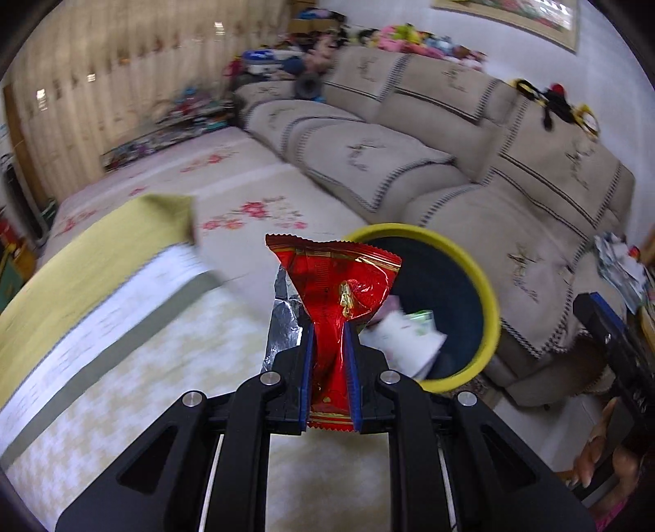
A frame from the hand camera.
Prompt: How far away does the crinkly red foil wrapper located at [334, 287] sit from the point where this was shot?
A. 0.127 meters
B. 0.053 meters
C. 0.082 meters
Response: A

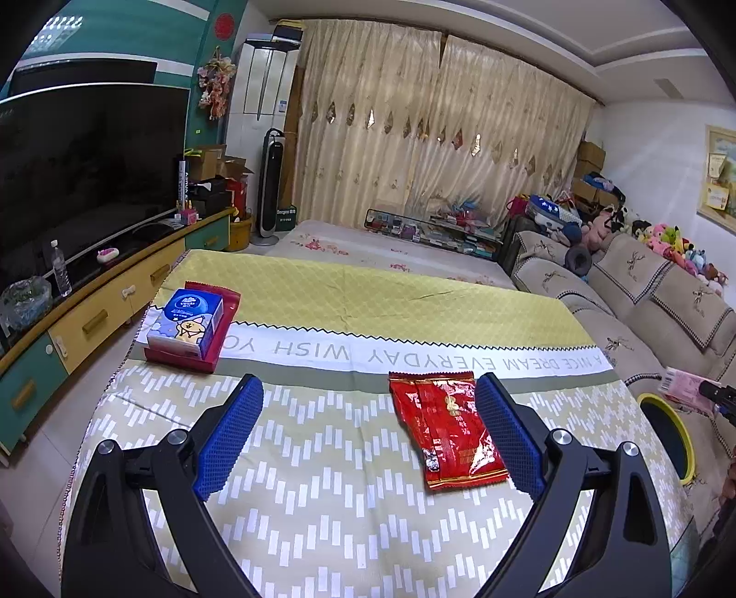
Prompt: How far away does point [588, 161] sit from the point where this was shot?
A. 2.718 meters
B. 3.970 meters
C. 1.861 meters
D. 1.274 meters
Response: C

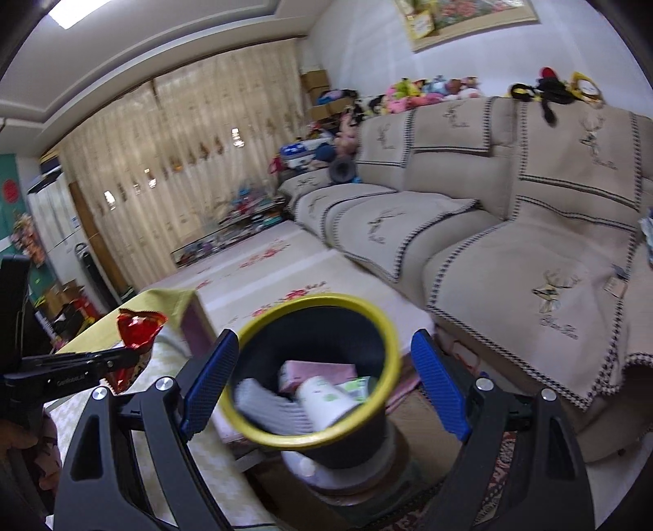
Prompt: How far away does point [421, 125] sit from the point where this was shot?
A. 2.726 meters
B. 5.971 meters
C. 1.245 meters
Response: C

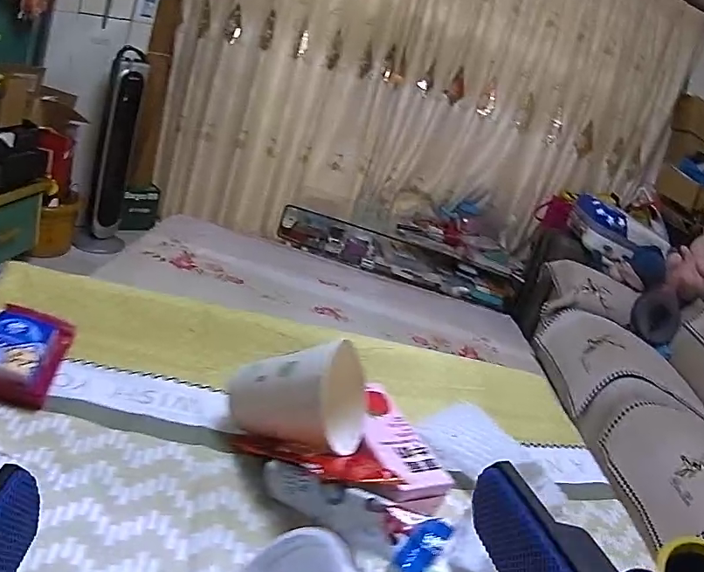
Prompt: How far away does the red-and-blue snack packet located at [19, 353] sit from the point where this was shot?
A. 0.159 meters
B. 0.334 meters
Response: B

